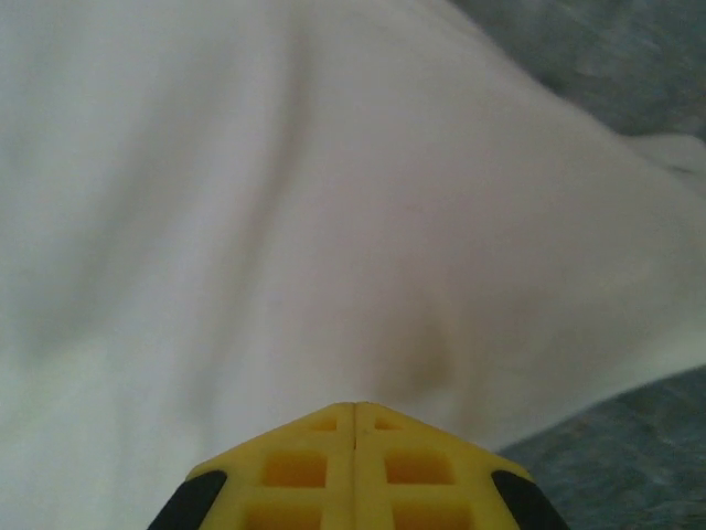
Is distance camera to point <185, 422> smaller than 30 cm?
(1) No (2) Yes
2
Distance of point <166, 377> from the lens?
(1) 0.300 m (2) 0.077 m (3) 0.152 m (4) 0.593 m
3
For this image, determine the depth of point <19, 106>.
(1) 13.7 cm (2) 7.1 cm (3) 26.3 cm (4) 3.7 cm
1
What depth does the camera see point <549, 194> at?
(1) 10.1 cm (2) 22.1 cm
1
